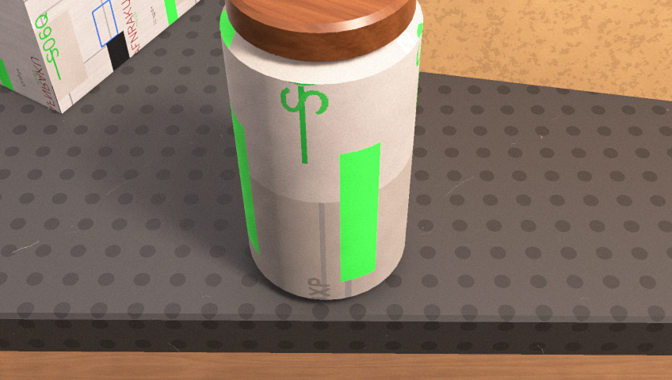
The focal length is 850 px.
range point (x=98, y=233) to point (x=651, y=70) (cm) ... 28.7
range point (x=20, y=241) to point (x=643, y=57) (cm) ... 31.7
range point (x=449, y=279) to point (x=510, y=264) (cm) ... 2.9
